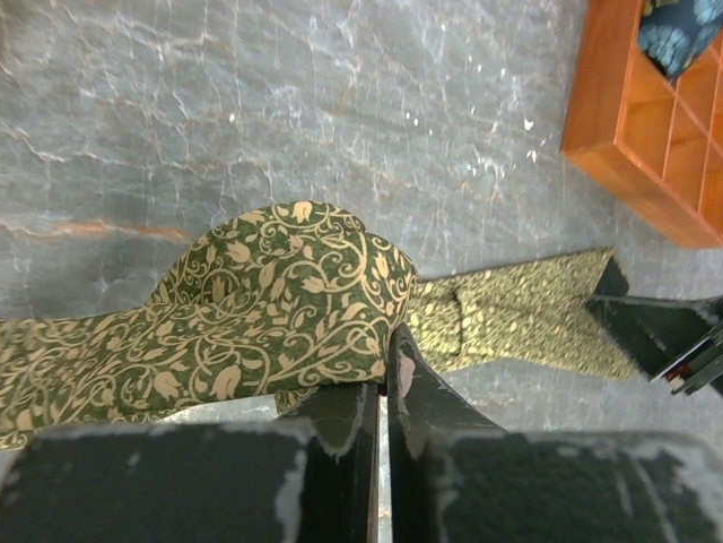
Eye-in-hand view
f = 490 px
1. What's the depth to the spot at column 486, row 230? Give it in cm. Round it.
It's 35 centimeters away.
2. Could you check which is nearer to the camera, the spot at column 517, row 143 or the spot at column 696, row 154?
I'd say the spot at column 517, row 143.
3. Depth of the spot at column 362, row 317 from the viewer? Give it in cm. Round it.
About 12 centimeters.
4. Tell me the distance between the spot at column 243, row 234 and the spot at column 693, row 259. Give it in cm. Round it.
The distance is about 61 centimeters.
